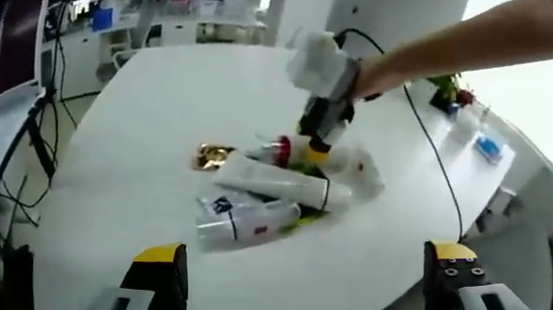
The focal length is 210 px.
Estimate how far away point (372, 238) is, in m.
0.276
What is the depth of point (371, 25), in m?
2.602
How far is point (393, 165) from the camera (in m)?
0.439
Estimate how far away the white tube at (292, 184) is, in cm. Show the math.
Physical span ≈ 19.0 cm
Edge pixels: (223, 167), (350, 198)
Span in the image = √((350 − 223)² + (198 − 167)²) = 131 px
Depth = focal length × physical span / span in the image = 210 × 19.0 / 131 = 30.5 cm
